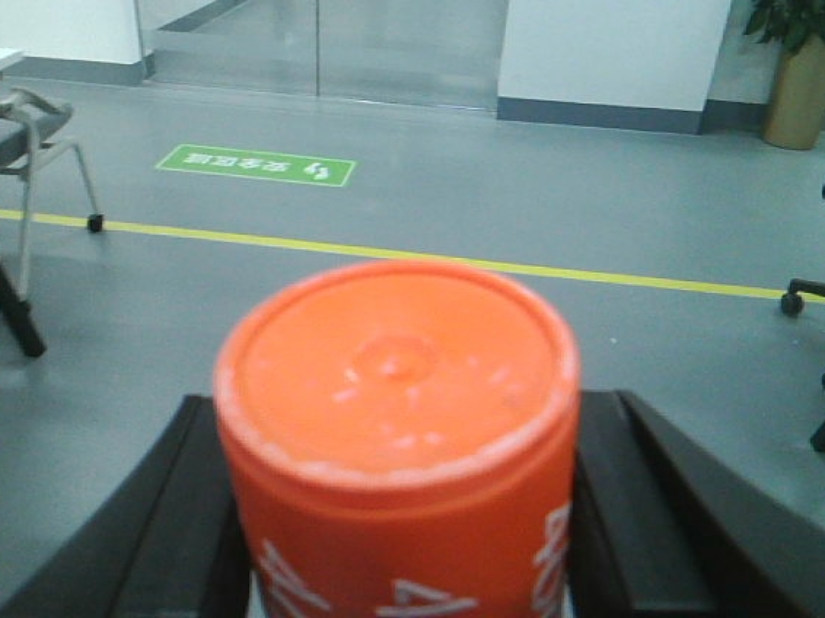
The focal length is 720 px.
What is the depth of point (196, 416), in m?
0.107
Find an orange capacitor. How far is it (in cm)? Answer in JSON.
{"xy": [397, 386], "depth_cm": 8.6}
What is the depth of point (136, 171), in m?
2.809
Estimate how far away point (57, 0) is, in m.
3.542
